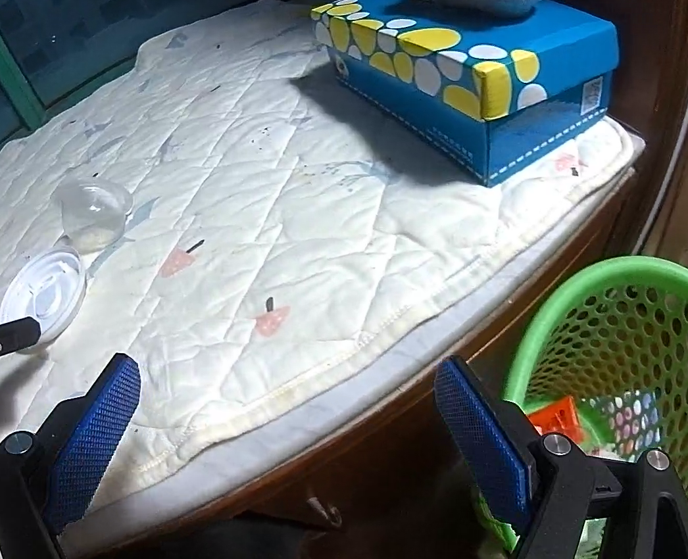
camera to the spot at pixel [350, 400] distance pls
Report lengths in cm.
~19.6 cm.

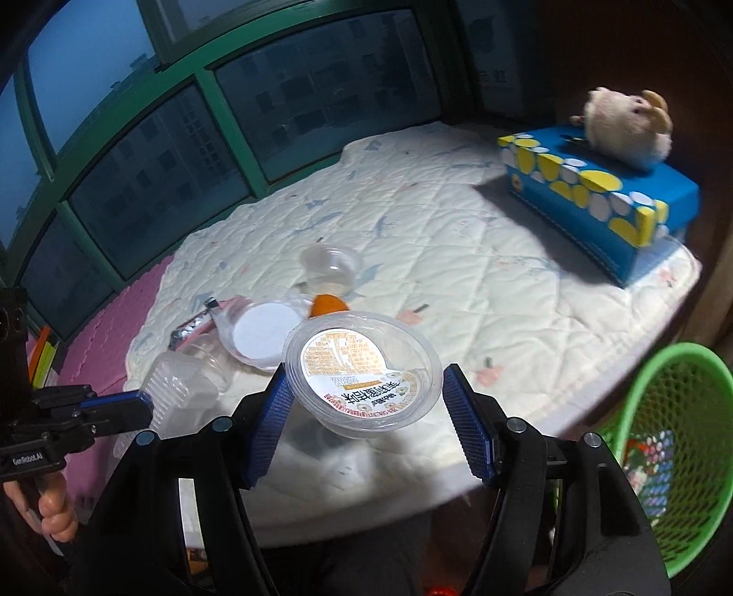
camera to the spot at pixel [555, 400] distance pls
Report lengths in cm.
~15.8 cm.

